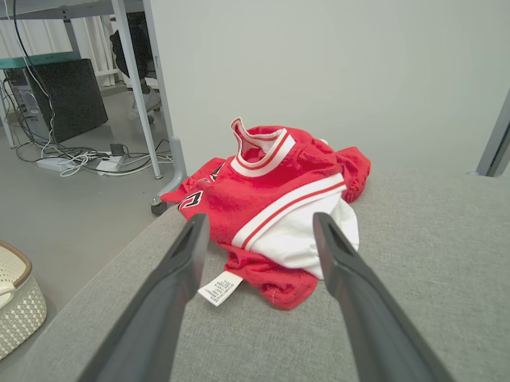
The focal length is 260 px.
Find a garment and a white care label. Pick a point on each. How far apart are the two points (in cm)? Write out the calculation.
Garment: at (260, 191), depth ≈ 25.2 cm
White care label: at (220, 287), depth ≈ 20.7 cm
Offset in the image plane ≈ 8.5 cm
Depth offset = 25.2 - 20.7 = 4.5 cm
Distance = √(offset in the image plane² + depth offset²) = √(8.5² + 4.5²) = 9.6 cm
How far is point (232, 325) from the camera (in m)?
0.195
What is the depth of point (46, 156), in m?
1.529
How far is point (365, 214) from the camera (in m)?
0.305
